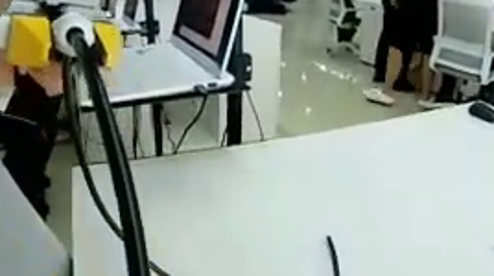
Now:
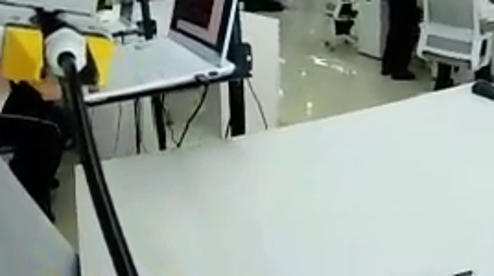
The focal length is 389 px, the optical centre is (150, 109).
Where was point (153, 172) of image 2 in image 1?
[150, 176]
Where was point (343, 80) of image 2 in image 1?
[342, 86]
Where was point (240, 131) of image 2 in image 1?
[236, 140]
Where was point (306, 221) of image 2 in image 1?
[297, 236]
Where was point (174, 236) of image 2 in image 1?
[167, 243]
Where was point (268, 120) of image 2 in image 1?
[265, 129]
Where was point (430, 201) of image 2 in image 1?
[419, 222]
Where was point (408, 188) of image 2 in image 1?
[398, 207]
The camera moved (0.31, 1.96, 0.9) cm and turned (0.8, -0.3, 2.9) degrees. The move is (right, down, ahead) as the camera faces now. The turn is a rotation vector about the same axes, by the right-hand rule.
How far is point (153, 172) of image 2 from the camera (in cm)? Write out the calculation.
In image 1: (150, 176)
Lens distortion: small
With the camera's turn undone = (150, 176) rotated by (-0.8, 0.3, -2.9) degrees = (156, 181)
Parallax in y = 181 - 172 = 9 px, too small to triangulate
Depth: about 64.0 cm
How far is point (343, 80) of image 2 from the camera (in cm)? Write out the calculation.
In image 1: (342, 86)
Lens distortion: too large to triangulate
Depth: about 315.0 cm
